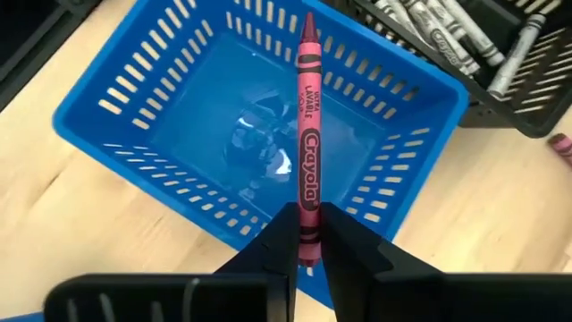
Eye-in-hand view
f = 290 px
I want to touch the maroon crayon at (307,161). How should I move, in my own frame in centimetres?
Left by 0cm / up by 2cm / back by 0cm
